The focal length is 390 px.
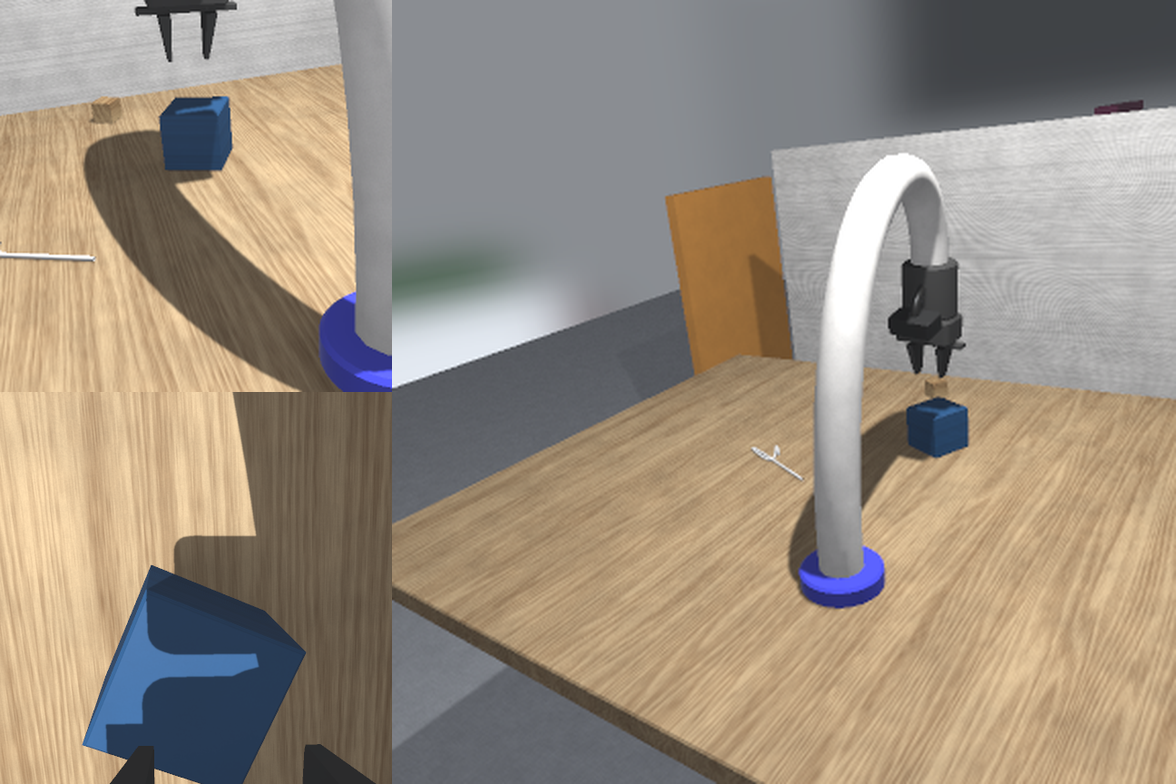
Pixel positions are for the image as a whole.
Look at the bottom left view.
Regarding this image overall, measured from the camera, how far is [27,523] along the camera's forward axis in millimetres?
183

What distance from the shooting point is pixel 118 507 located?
0.185 m

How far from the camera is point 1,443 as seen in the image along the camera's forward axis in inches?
6.91

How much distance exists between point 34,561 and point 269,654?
118mm

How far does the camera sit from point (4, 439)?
6.91 inches

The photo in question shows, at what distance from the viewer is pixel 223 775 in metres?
0.148

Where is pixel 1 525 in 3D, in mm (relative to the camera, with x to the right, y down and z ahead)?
(-91, -29, 183)

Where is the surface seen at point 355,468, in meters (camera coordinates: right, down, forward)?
(0.077, -0.058, 0.191)

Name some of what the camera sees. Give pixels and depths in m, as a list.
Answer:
- block [194, 682]: 0.140 m

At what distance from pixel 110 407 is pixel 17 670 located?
0.134m

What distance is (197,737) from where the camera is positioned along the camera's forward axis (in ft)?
0.473

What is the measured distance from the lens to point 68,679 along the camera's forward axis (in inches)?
7.88

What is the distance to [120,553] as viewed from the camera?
0.623 ft
